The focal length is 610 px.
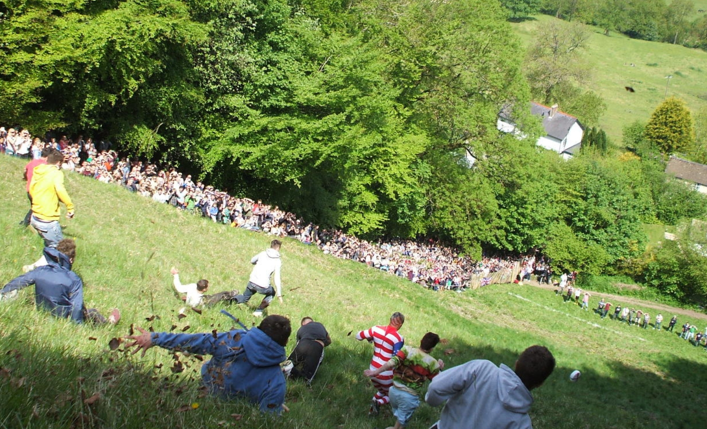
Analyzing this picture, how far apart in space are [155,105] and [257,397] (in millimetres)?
27409

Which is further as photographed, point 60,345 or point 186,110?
point 186,110

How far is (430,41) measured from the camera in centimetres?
3829

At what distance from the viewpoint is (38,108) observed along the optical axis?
2725 centimetres

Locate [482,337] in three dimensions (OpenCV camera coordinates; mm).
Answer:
(5019, 4793, 24015)

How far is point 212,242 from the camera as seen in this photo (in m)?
19.7

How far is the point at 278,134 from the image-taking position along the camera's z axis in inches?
1255

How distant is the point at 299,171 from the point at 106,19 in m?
12.0

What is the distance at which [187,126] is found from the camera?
3229 cm

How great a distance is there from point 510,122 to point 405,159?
12695 mm

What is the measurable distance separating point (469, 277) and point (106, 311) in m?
36.5

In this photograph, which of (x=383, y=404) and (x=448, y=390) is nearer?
(x=448, y=390)

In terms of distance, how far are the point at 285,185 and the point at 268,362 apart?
3219cm

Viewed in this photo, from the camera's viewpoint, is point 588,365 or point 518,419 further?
point 588,365

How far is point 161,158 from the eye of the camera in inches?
1331

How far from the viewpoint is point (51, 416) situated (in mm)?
3479

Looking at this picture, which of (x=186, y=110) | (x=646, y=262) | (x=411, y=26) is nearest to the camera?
(x=186, y=110)

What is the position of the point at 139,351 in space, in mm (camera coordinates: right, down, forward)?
(-2368, 1520, 6622)

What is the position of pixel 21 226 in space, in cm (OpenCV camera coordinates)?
(-684, 24, 1224)

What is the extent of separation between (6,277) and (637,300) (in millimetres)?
60802

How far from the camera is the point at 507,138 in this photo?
43.0 m

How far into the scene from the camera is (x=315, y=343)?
30.4 feet

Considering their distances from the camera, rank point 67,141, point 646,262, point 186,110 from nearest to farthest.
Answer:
point 67,141, point 186,110, point 646,262
